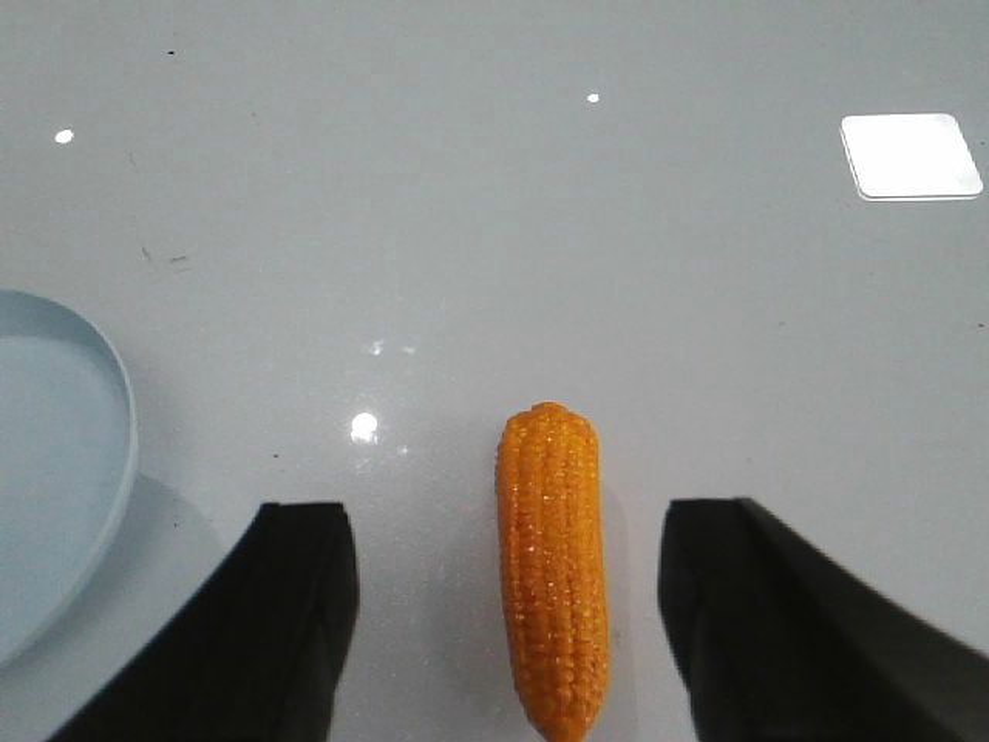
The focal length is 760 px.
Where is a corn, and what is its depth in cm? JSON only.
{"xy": [553, 599], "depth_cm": 29.4}
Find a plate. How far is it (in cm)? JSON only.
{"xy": [67, 398], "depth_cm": 41.4}
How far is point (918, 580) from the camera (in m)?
0.326
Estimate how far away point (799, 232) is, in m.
0.444
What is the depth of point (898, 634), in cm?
7.6
